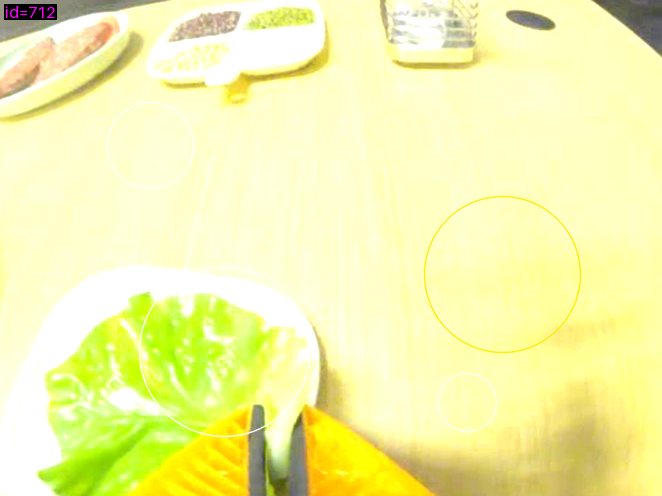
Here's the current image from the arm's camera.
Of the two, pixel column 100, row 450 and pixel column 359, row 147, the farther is pixel column 359, row 147.
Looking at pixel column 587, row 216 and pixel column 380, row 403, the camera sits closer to pixel column 380, row 403.
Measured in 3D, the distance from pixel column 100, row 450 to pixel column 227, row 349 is 7.0 centimetres.
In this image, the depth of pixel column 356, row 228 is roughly 25.2 centimetres.
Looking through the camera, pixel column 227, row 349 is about 17.4 centimetres away.
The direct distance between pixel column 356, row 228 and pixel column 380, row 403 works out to 11.1 centimetres.
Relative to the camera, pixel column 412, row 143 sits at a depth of 29.9 centimetres.
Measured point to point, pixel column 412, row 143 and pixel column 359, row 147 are 3.6 centimetres apart.
